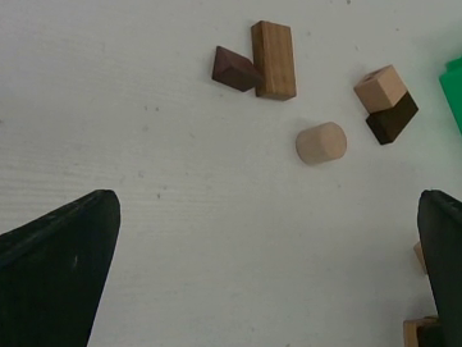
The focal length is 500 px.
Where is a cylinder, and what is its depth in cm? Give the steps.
Location: (321, 142)
Edge pixels: (296, 152), (346, 135)
Size in pixels = sqrt((346 - 296)^2 + (152 - 135)^2) = 53 px
Actual size: about 4.1 cm
Distance = focal length * actual size / size in pixels = 500 * 4.1 / 53 = 38.7 cm
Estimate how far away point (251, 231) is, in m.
0.36
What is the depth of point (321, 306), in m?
0.39
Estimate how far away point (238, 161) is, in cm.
36.5
